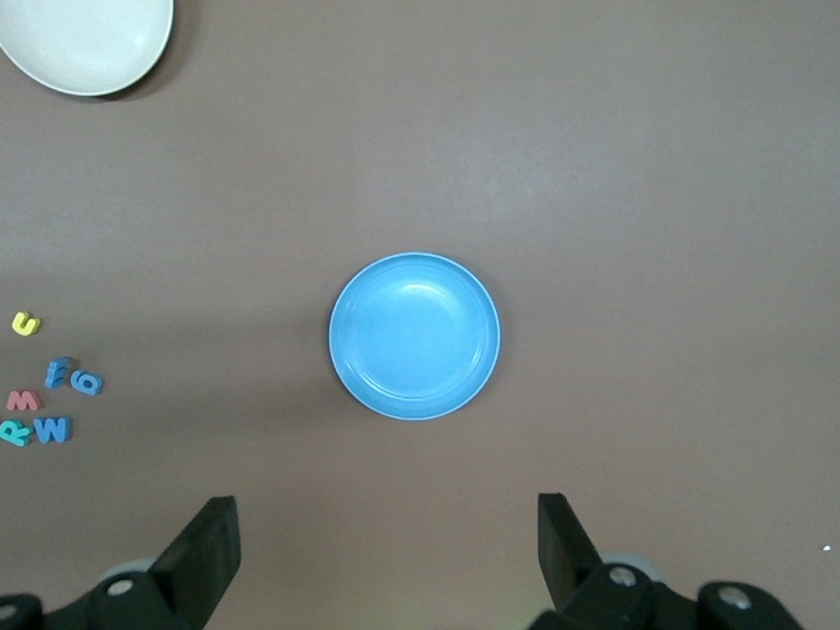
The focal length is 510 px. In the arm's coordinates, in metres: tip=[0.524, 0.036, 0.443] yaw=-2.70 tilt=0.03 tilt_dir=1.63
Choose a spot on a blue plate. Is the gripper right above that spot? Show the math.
Blue plate: pixel (415, 335)
Spot straight below the gripper: (414, 312)
Error right in the picture ≈ 0.001 m
Error up in the picture ≈ -0.027 m
Picture right, in the arm's axes = (cos(yaw), sin(yaw)) = (cos(-2.70), sin(-2.70)) = (-0.904, -0.427)
Picture up, in the arm's axes = (-sin(yaw), cos(yaw)) = (0.427, -0.904)
Move = error right * picture right + error up * picture up = 0.001 * (-0.904, -0.427) + (-0.027) * (0.427, -0.904) = (-0.012, 0.024) m
Target = tip + move = (0.524, 0.036) + (-0.012, 0.024) = (0.512, 0.060) m
Distance to move = sqrt((-0.012)^2 + 0.024^2) = 0.027 m
Lined up (within 0.02 m)? 0.027 >= 0.02, so no
